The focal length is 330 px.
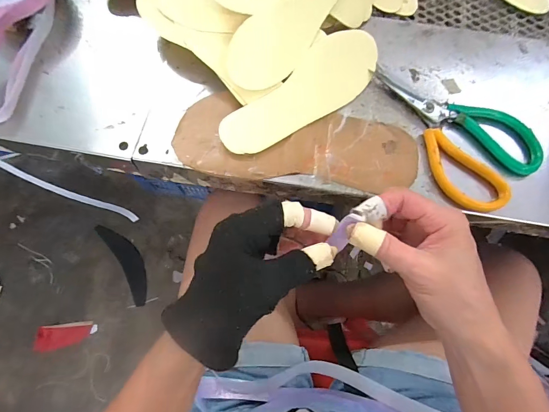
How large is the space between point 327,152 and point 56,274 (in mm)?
1032

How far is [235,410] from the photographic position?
1.179 feet

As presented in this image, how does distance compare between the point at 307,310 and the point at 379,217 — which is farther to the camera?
the point at 307,310

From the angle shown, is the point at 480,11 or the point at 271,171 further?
the point at 480,11

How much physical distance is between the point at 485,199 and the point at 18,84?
0.518 meters

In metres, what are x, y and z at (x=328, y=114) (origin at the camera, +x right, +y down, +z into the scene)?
(0.059, -0.100, 0.357)

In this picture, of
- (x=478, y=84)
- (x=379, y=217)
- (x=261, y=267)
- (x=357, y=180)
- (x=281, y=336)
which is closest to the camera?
(x=261, y=267)

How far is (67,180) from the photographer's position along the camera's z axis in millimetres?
1116

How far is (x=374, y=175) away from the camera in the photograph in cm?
33.7

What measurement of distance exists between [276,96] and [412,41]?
0.184 m

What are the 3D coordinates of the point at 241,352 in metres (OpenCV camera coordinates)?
(-0.039, 0.174, 0.390)

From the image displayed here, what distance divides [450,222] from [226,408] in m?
0.304

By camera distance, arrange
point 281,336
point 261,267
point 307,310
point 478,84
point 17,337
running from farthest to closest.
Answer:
point 17,337 > point 307,310 > point 281,336 > point 478,84 > point 261,267

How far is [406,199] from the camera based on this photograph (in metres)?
0.242

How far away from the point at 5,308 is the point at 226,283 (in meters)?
1.115

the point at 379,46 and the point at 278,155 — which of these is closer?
the point at 278,155

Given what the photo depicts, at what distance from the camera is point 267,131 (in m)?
0.346

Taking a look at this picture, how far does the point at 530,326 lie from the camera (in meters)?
0.456

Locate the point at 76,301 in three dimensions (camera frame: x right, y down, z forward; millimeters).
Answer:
(-611, 294, 1015)

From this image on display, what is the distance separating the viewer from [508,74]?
375 millimetres

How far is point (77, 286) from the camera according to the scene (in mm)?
1024

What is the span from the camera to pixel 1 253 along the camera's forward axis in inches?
41.45

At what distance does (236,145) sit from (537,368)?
1.140 metres
